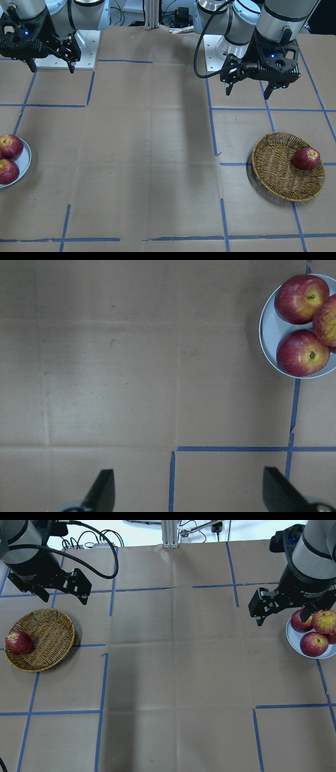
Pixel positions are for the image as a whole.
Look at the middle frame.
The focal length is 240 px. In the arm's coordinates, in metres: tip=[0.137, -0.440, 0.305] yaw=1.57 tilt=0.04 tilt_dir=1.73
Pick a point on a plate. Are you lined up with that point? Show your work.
Plate: pixel (267, 339)
Spot straight below the gripper: (170, 401)
Gap right in the picture ≈ 0.183 m
Gap up in the picture ≈ 0.112 m
Picture right, in the arm's axes = (cos(yaw), sin(yaw)) = (cos(1.57), sin(1.57)) = (0.001, 1.000)
Picture up, in the arm's axes = (-sin(yaw), cos(yaw)) = (-1.000, 0.001)
Move = gap right * picture right + gap up * picture up = 0.183 * (0.001, 1.000) + 0.112 * (-1.000, 0.001) = (-0.112, 0.183) m
New position = tip + move = (0.137, -0.440) + (-0.112, 0.183) = (0.025, -0.257) m
Length of the move = sqrt((-0.112)^2 + 0.183^2) = 0.215 m
Lined up (within 0.02 m)? 0.215 >= 0.02, so no
